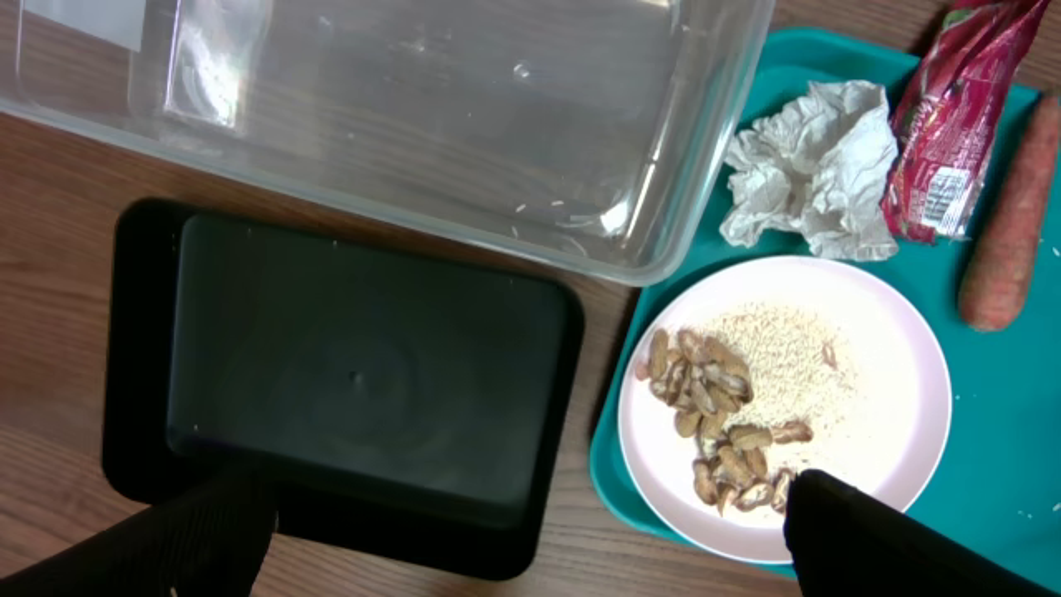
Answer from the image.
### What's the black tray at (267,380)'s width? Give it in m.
0.183 metres

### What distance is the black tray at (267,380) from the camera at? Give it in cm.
35.1 centimetres

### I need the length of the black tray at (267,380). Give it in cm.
27.6 centimetres

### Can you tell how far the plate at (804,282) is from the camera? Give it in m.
0.304 metres

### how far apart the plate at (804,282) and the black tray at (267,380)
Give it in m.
0.337 metres

